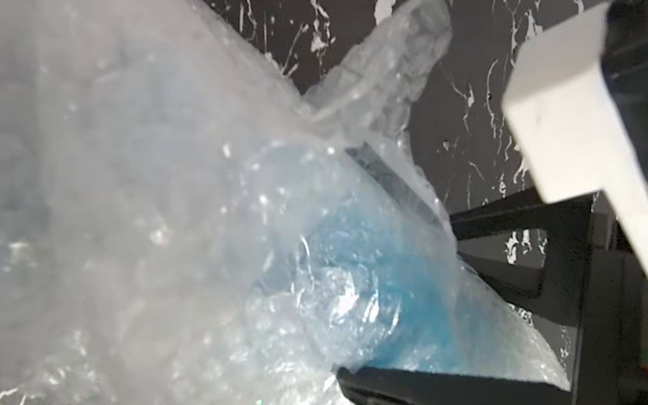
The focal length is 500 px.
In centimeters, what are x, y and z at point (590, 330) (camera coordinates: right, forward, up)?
(7.4, 13.8, -3.4)

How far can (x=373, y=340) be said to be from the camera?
158 millimetres

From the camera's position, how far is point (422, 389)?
143 mm

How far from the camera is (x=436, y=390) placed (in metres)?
0.14

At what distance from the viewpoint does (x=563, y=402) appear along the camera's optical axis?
12.6 centimetres

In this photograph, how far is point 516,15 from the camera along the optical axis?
0.29 metres

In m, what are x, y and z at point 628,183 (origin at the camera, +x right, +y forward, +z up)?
(0.056, 0.091, 0.003)

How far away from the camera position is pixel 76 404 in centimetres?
14.6

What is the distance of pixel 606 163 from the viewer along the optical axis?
0.294ft

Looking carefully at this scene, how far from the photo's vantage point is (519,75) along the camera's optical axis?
0.10m

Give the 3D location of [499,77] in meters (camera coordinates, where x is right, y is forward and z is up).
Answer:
(0.099, 0.282, 0.066)

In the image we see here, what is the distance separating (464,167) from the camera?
0.886ft
